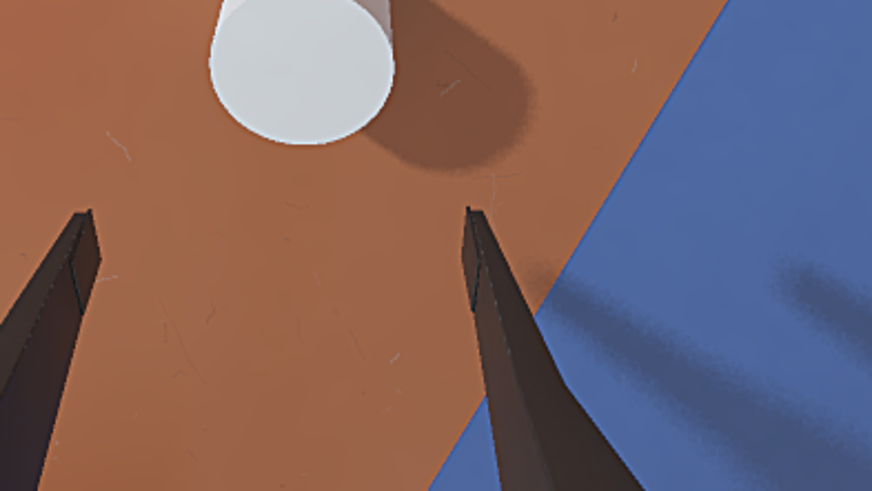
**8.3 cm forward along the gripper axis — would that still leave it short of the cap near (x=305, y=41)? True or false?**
false

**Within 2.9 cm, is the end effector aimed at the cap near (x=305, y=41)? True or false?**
true

